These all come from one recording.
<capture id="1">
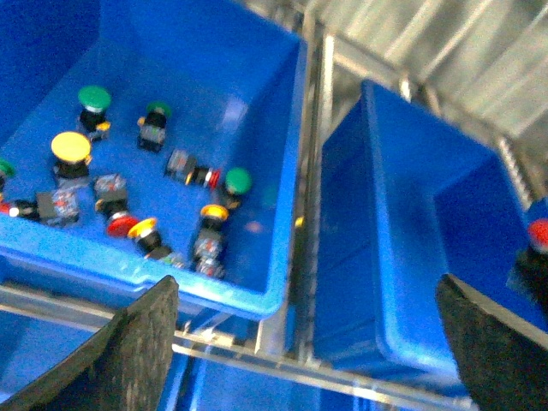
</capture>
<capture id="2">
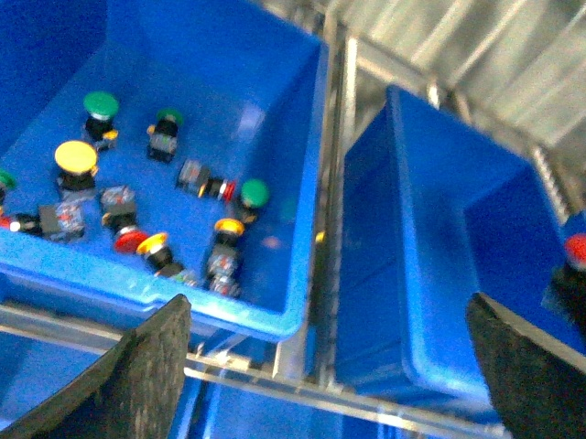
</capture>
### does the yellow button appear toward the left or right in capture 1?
left

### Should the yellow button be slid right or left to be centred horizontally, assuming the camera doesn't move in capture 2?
right

